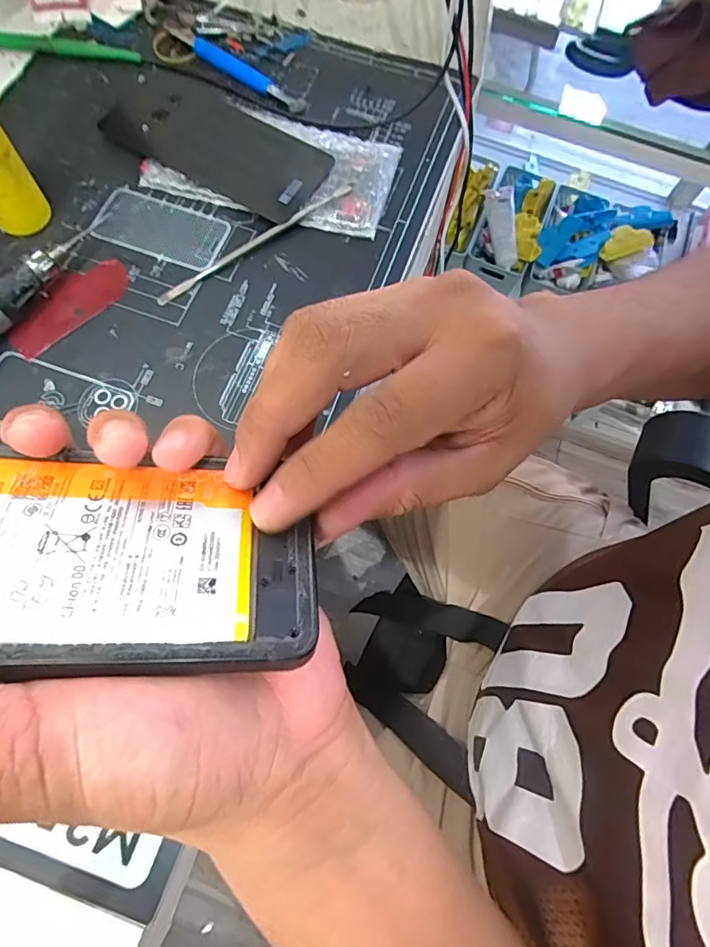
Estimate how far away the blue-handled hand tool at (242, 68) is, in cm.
39.4
